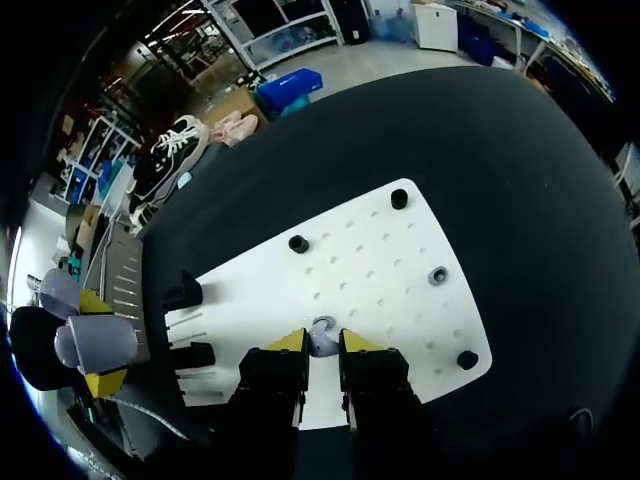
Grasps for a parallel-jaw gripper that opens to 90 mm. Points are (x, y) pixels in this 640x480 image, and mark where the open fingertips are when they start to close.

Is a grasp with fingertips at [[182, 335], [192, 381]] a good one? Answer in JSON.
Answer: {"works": true}

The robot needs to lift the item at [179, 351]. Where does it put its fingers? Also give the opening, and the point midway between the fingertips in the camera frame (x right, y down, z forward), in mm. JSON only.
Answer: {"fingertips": [[193, 335], [205, 377]], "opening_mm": 44, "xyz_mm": [-120, 101, 158]}

